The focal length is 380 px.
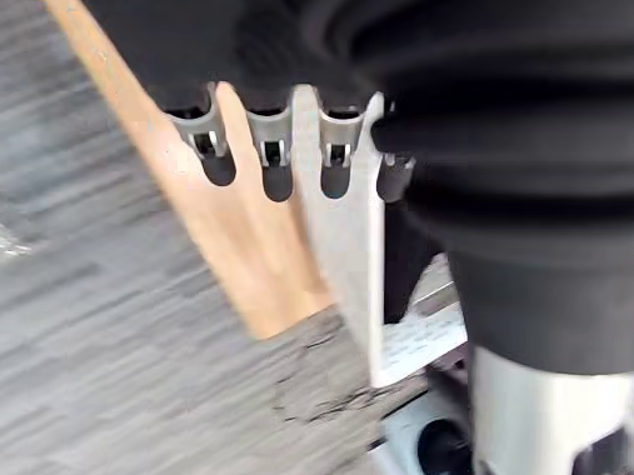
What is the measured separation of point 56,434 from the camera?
122.6 centimetres

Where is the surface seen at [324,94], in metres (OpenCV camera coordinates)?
(0.002, -0.037, 0.100)

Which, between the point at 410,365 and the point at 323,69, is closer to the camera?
the point at 323,69

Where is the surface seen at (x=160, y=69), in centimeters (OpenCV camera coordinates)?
(-3.3, -3.6, 8.2)

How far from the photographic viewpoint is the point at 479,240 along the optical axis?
0.209 feet

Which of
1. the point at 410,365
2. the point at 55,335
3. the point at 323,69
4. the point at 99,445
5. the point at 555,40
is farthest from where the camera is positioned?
the point at 99,445

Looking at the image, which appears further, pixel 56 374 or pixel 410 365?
pixel 56 374

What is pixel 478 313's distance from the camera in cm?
7.7

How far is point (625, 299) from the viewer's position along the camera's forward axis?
0.060 meters

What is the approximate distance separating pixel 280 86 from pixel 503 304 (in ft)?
0.212

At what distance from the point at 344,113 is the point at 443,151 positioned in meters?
0.058

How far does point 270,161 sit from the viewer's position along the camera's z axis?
154 mm

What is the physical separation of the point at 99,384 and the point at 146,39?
52.14 inches

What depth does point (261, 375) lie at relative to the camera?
1.574 m

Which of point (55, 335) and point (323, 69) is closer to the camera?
point (323, 69)

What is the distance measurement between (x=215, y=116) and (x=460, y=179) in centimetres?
8.1

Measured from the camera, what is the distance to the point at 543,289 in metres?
0.064

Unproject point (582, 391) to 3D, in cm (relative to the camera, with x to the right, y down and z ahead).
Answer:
(5.1, 3.0, 7.2)

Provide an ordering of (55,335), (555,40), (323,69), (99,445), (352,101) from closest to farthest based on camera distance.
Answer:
1. (555,40)
2. (323,69)
3. (352,101)
4. (55,335)
5. (99,445)

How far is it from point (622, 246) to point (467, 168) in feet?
0.080

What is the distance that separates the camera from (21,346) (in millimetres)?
916

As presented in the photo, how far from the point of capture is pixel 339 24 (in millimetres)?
62

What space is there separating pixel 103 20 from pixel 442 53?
61mm
